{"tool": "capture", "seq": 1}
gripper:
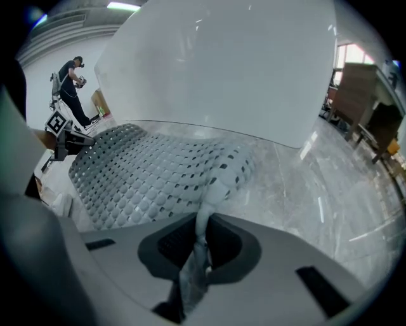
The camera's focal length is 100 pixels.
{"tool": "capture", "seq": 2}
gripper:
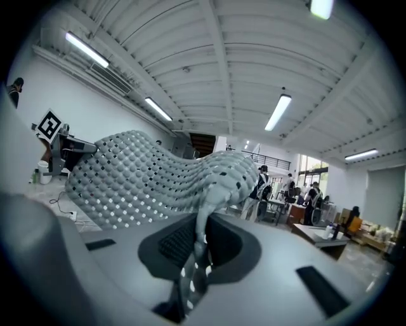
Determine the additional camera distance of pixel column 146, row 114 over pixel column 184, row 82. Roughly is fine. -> 1.13 m
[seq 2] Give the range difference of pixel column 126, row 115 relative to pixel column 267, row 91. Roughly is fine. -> 1.24 m
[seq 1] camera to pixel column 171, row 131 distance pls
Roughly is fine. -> 0.38 m
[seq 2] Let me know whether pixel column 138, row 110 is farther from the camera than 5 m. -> No
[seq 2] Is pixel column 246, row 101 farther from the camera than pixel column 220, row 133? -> No
